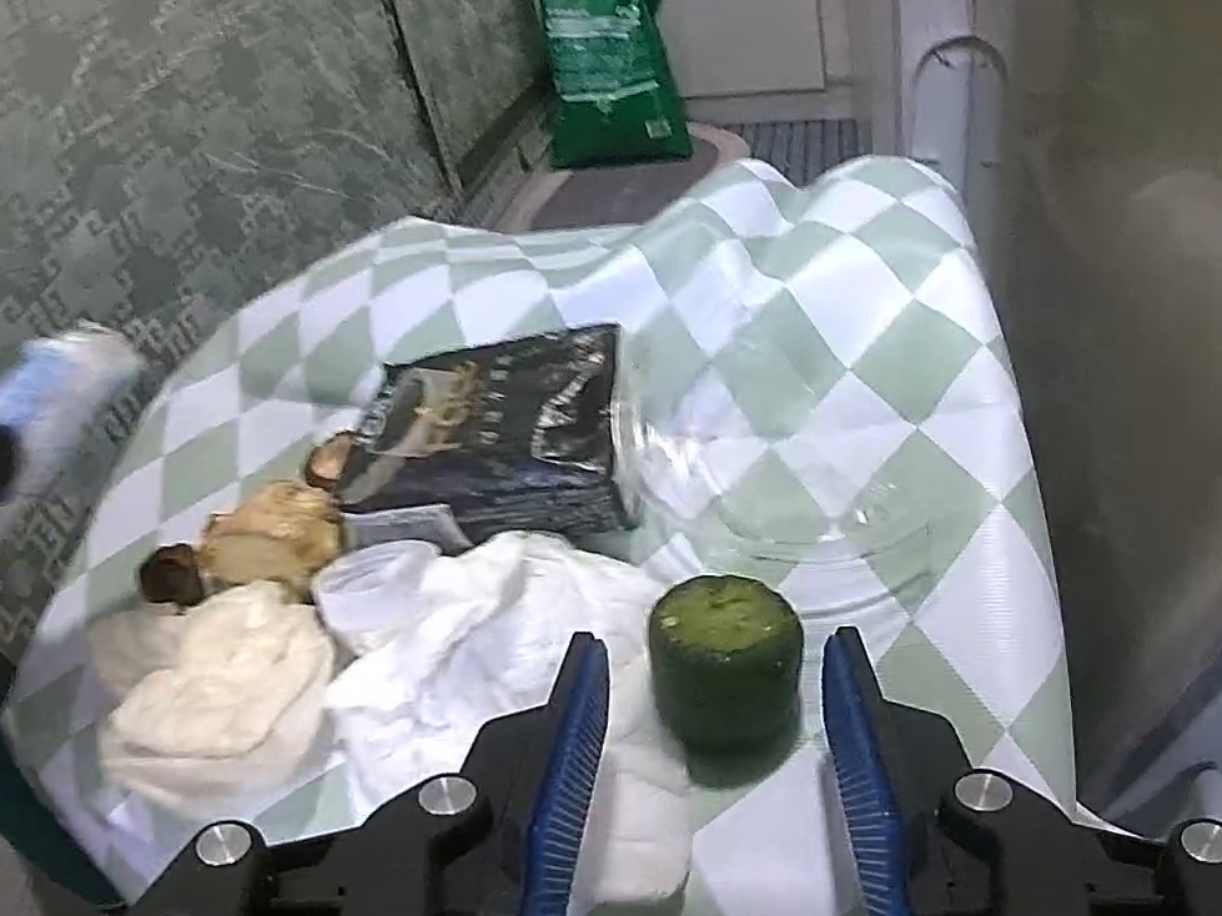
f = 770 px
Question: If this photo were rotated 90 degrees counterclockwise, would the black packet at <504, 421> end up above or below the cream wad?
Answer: above

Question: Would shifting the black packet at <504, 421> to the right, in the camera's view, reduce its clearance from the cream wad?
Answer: no

